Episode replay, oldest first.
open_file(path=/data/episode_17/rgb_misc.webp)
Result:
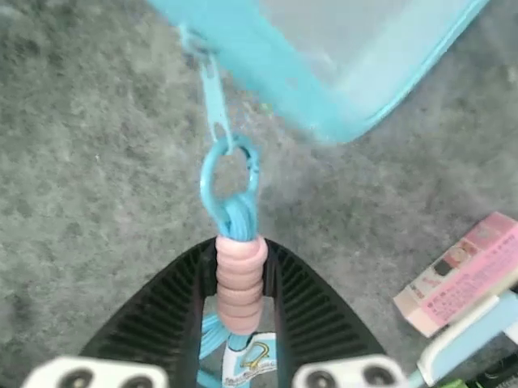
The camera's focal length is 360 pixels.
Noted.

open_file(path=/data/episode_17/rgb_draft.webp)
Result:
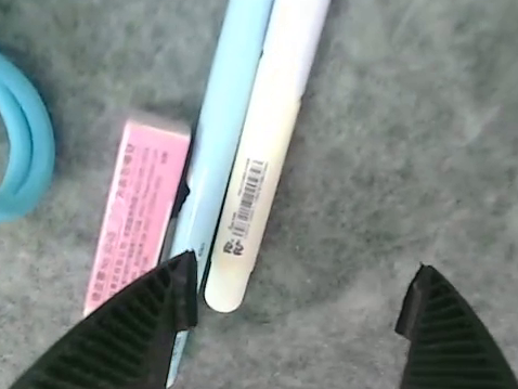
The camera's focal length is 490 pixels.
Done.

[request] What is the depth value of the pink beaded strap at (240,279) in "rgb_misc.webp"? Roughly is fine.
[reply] about 0.12 m
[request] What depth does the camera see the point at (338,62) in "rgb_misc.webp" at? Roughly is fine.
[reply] about 0.14 m
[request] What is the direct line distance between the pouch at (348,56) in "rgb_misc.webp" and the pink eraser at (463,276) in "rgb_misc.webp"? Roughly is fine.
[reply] about 0.10 m
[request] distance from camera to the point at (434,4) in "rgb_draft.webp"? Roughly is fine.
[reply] about 0.12 m
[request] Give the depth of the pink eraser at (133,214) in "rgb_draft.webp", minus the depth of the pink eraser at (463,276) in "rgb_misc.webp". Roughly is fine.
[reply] -0.03 m
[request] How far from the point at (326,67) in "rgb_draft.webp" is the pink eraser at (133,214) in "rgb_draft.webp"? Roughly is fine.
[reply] about 0.06 m
